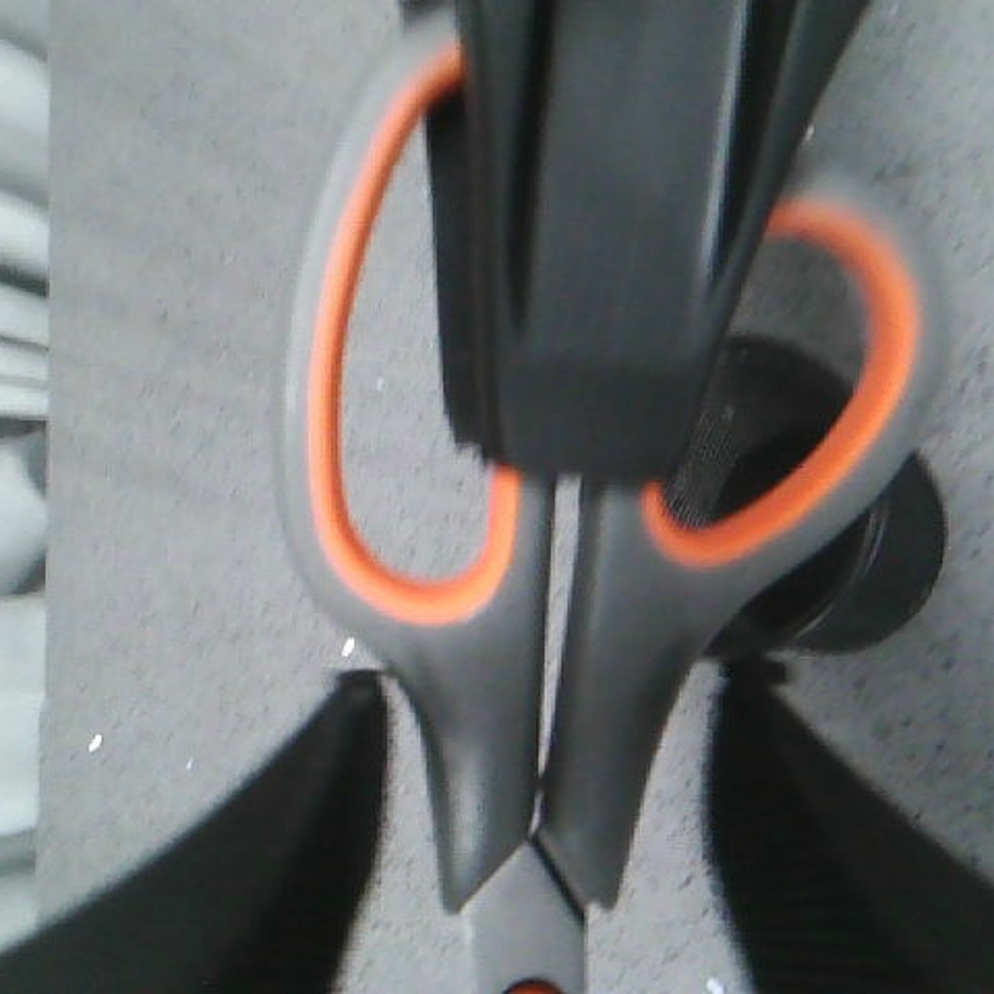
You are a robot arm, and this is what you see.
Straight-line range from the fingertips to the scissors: 23 millimeters.
